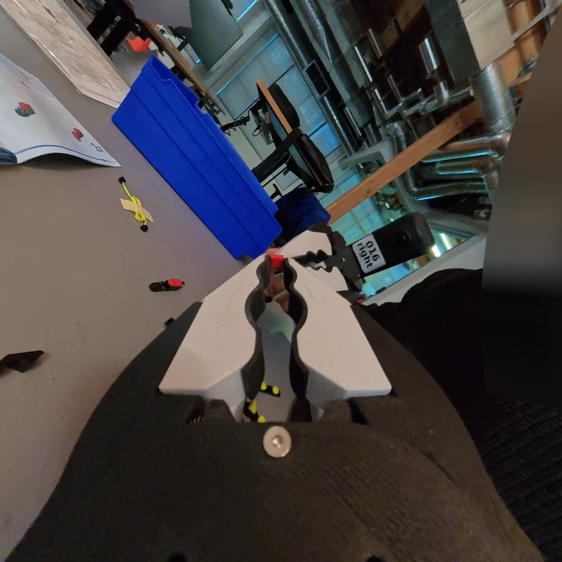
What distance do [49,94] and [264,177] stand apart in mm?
1937

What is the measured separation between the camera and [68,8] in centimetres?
44.7

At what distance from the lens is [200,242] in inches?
13.55

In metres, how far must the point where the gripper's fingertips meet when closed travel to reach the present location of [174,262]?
0.158

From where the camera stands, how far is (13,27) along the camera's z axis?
25.9cm

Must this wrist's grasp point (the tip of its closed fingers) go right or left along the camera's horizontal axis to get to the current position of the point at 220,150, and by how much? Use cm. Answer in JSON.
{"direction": "left", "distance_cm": 8.7}

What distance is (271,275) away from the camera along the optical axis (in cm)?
28.2

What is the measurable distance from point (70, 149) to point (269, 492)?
284 mm

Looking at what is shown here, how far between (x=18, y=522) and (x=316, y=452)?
119mm

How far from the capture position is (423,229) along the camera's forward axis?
0.767 feet

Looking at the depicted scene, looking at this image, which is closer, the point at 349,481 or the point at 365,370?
the point at 349,481

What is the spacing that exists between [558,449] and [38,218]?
36.8 cm

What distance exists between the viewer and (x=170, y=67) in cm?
387.6

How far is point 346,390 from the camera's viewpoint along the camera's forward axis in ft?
0.210

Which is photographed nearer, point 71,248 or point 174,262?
point 71,248

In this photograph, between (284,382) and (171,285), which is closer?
(171,285)

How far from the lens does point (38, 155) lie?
18.6 cm

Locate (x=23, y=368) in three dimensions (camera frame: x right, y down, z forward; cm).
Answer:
(-11.6, 3.9, 10.6)

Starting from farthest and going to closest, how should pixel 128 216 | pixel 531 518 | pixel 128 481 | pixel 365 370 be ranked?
pixel 128 216 → pixel 531 518 → pixel 365 370 → pixel 128 481

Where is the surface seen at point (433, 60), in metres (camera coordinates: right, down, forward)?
(1.424, -2.055, 2.200)

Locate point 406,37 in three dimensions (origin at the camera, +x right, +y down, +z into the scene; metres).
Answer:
(1.602, -3.098, 3.005)

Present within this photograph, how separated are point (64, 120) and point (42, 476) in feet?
0.997

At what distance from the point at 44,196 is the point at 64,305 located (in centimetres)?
9.2

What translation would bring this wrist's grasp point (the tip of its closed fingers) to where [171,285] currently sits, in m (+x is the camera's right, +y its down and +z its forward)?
(-0.102, 0.018, 0.065)

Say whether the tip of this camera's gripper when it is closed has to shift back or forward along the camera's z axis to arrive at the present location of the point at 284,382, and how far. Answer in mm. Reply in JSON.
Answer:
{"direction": "forward", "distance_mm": 158}

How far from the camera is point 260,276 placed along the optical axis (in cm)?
11.4

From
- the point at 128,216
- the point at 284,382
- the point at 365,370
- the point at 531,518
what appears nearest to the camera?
the point at 365,370
